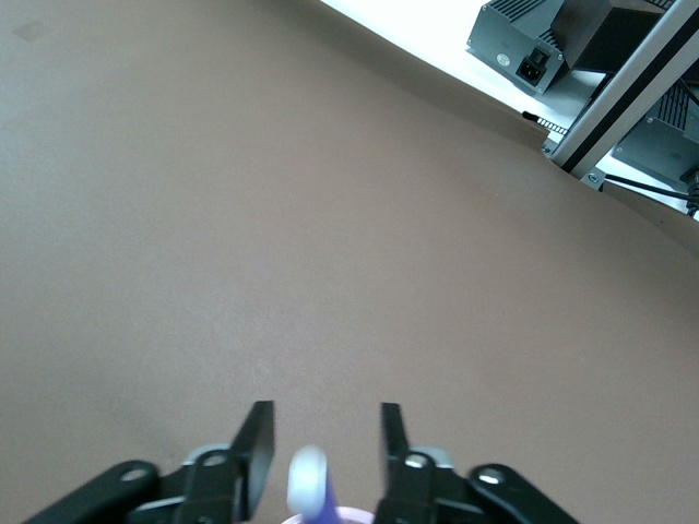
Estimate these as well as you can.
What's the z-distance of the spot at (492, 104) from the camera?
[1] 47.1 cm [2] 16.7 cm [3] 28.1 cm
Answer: 1
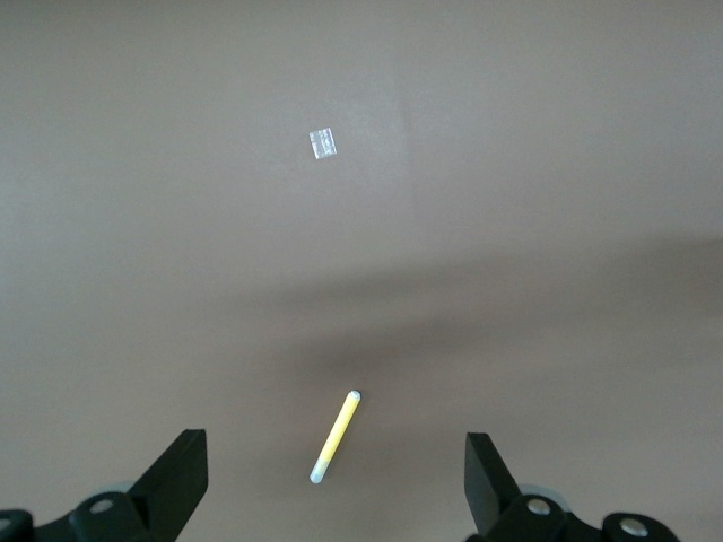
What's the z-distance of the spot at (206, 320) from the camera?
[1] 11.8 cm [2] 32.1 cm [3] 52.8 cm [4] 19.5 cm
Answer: 3
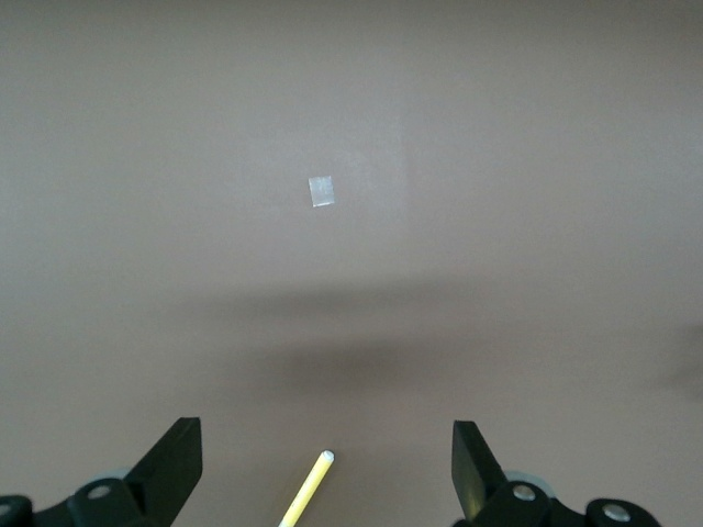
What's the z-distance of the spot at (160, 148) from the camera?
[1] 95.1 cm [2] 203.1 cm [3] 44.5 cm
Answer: 3
